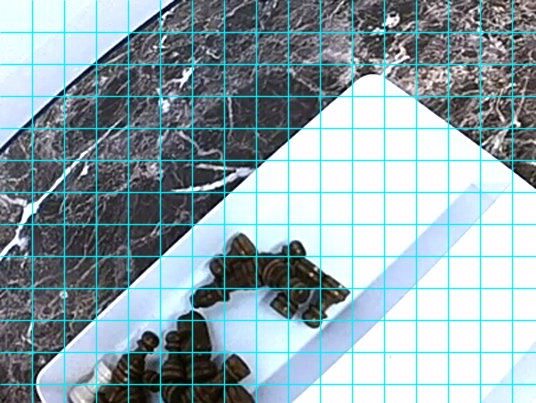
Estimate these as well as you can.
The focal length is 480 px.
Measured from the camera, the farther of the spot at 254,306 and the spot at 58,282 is the spot at 58,282.
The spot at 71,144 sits 36.6 cm from the camera.
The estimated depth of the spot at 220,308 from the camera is 26.5 cm.
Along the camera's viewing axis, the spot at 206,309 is 26.7 cm out.
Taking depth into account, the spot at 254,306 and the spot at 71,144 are 21.0 cm apart.
